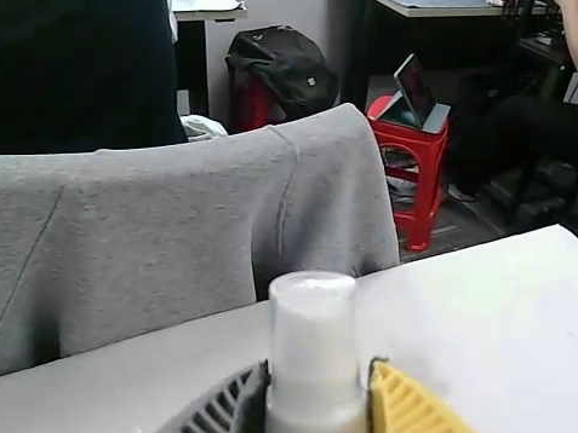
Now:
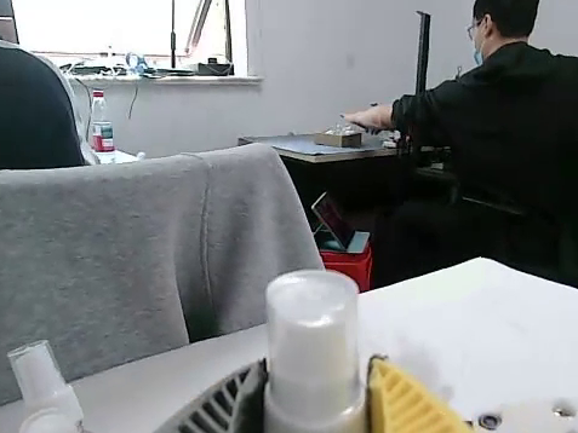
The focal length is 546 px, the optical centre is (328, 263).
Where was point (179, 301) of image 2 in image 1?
[252, 272]
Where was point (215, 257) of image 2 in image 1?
[289, 231]
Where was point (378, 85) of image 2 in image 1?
out of view
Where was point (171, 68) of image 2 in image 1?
out of view
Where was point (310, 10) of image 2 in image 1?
out of view
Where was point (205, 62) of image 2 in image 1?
out of view
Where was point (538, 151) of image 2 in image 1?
out of view
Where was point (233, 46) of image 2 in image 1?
out of view
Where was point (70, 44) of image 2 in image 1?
out of view
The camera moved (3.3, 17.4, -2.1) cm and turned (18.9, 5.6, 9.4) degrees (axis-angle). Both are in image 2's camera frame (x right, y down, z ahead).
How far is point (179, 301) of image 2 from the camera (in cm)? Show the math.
Match in image 1: (252, 272)
Lens distortion: small
Without the rotation = (252, 272) rotated by (-18.9, -5.6, -9.4) degrees = (208, 480)
Shift in y = 480 - 301 = 179 px
Pixels from centre = 480 - 263 = 217 px
Depth = (focal length × move down - pixels from centre × move ahead) / shift = (546 × 17.4 - 217 × (-2.1)) / 179 = (9500.4 - (-455.7)) / 179 = 9956.1 / 179 = 55.6 cm
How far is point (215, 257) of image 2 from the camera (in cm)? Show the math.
Match in image 1: (289, 231)
Lens distortion: small
Without the rotation = (289, 231) rotated by (-18.9, -5.6, -9.4) degrees = (242, 427)
Shift in y = 427 - 257 = 170 px
Pixels from centre = 427 - 263 = 164 px
Depth = (focal length × move down - pixels from centre × move ahead) / shift = (546 × 17.4 - 164 × (-2.1)) / 170 = (9500.4 - (-344.4)) / 170 = 9844.8 / 170 = 57.9 cm
